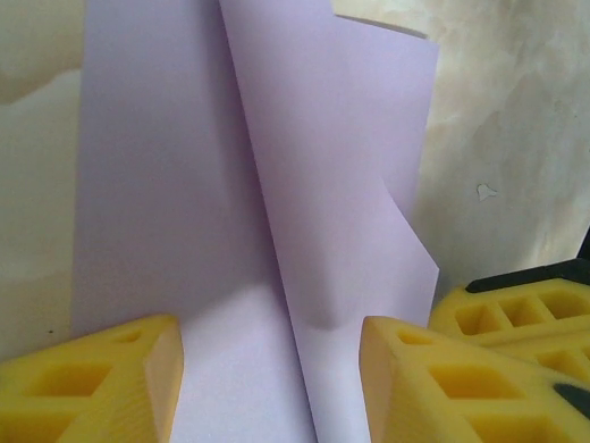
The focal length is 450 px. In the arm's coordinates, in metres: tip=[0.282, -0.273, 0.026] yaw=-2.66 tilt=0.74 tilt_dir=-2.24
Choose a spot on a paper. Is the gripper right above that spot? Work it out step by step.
Paper: at (173, 227)
Going straight down, the gripper lands at: (232, 314)
Gap right in the picture ≈ -0.014 m
Gap up in the picture ≈ 0.023 m
Picture right, in the arm's axes = (cos(yaw), sin(yaw)) = (cos(-2.66), sin(-2.66)) = (-0.886, -0.463)
Picture up, in the arm's axes = (-sin(yaw), cos(yaw)) = (0.463, -0.886)
Move = gap right × picture right + gap up × picture up = -0.014 × (-0.886, -0.463) + 0.023 × (0.463, -0.886) = (0.023, -0.014) m
Goal = tip + move = (0.282, -0.273) + (0.023, -0.014) = (0.305, -0.287) m
Distance to move = √(0.023² + (-0.014)²) = 0.027 m
Lined up (within 0.02 m)? 0.027 ≥ 0.02, so no
